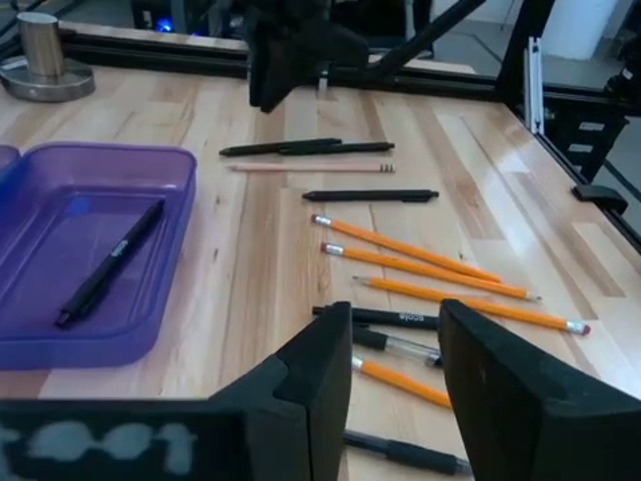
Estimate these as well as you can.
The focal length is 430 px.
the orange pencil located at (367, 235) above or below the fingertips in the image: above
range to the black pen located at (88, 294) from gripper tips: 26 centimeters
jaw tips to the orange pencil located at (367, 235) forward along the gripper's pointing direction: 27 centimeters
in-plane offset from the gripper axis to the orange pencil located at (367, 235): 1 centimeter left; 7 centimeters down
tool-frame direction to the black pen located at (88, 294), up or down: down
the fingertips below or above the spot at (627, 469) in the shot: above
